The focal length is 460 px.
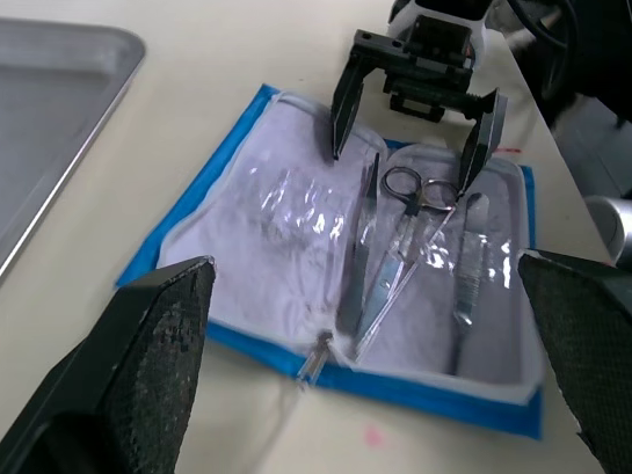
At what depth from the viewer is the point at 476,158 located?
25.2 centimetres

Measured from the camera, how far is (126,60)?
0.33m

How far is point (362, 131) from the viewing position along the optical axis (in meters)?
0.28

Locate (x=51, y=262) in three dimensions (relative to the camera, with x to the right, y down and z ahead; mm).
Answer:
(-129, 12, 224)

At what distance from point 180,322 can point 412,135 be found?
241 mm

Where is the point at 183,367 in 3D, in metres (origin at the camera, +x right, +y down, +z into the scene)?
(-0.023, 0.023, 0.081)

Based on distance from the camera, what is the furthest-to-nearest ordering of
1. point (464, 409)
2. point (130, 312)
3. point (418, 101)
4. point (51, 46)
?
point (51, 46) → point (418, 101) → point (464, 409) → point (130, 312)

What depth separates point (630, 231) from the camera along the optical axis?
321 millimetres

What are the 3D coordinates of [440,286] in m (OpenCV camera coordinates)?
(0.058, 0.023, 0.213)

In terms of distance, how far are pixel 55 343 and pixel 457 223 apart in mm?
197

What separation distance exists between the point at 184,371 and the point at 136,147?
0.746 feet

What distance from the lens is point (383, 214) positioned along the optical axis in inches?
9.37

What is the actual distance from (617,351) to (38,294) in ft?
0.74

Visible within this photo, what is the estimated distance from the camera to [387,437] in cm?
17.3

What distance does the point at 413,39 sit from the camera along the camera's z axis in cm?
27.3

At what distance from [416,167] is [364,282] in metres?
0.09

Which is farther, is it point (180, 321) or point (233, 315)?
point (233, 315)

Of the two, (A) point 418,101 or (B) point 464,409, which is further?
(A) point 418,101

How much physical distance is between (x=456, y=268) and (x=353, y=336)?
6.4 cm

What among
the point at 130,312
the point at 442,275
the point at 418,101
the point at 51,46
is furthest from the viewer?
the point at 51,46

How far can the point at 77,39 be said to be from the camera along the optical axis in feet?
1.11

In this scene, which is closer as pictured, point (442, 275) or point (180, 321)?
point (180, 321)

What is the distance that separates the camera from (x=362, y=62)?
0.902 ft
